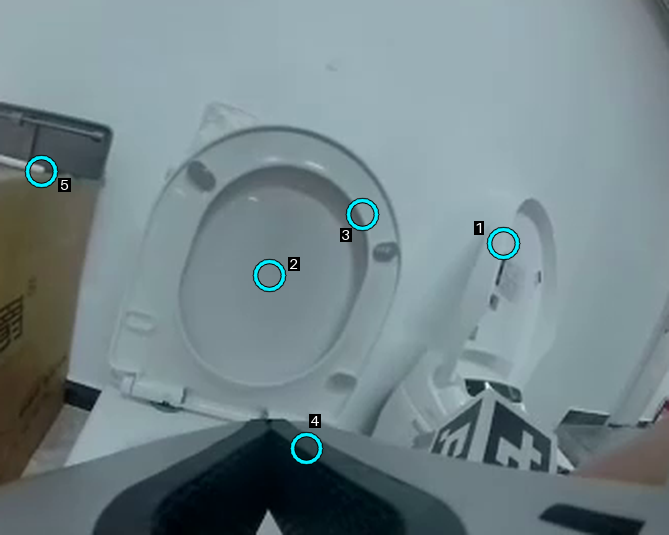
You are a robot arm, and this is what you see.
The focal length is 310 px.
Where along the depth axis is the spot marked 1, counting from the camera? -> 78.5 cm
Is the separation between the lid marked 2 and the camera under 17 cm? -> No
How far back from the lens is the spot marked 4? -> 8.7 cm
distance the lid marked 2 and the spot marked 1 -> 65.6 cm
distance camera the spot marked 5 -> 31.9 cm
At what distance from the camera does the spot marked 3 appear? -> 42.2 cm
